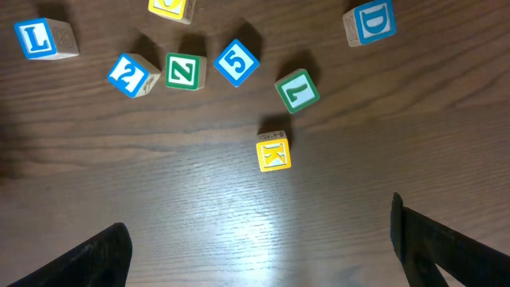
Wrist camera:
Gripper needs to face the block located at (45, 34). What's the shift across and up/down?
18.1 cm left and 6.4 cm up
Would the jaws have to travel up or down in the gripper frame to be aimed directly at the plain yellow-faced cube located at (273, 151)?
down
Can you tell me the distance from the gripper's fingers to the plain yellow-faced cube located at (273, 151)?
15.5 cm
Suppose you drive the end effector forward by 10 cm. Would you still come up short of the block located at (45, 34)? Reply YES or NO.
YES
